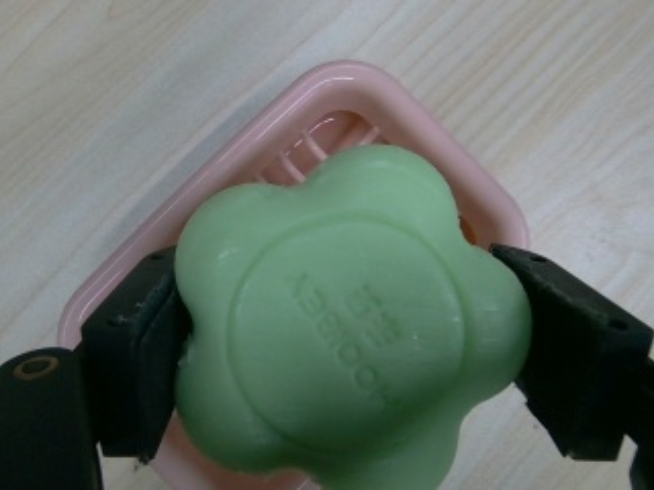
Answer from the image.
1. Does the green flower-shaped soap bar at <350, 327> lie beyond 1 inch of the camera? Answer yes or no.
yes
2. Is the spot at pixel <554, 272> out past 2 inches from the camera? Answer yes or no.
yes
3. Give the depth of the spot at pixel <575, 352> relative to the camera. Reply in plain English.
Close to 2.9 inches.
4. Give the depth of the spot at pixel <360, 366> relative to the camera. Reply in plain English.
2.8 inches from the camera.
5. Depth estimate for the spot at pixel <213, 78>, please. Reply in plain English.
Looks like 6.0 inches.
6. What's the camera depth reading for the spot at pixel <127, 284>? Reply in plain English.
That's 3.0 inches.
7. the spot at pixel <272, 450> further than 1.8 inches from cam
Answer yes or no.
yes
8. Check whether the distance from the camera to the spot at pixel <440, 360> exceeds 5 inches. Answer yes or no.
no
